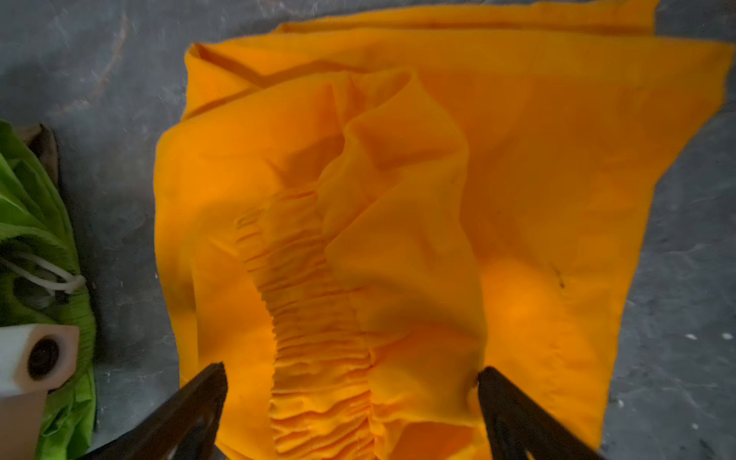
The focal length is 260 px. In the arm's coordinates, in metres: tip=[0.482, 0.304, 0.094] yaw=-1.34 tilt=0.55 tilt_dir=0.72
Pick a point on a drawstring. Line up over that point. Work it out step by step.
Drawstring: pixel (75, 280)
Where the gripper would land: (355, 368)
Offset right in the picture ~ -0.248 m
Offset up in the picture ~ 0.015 m
Picture right, in the arm's axes = (cos(yaw), sin(yaw)) = (cos(-1.34), sin(-1.34)) = (0.229, -0.973)
Picture up, in the arm's axes = (-sin(yaw), cos(yaw)) = (0.973, 0.229)
Move = offset right * picture right + offset up * picture up = -0.248 * (0.229, -0.973) + 0.015 * (0.973, 0.229) = (-0.042, 0.245) m
Goal = tip + move = (0.482, 0.304) + (-0.042, 0.245) = (0.440, 0.549) m
Length of the move = sqrt((-0.042)**2 + 0.245**2) = 0.249 m
Lined up to begin with (within 0.02 m)? 0.249 >= 0.02, so no
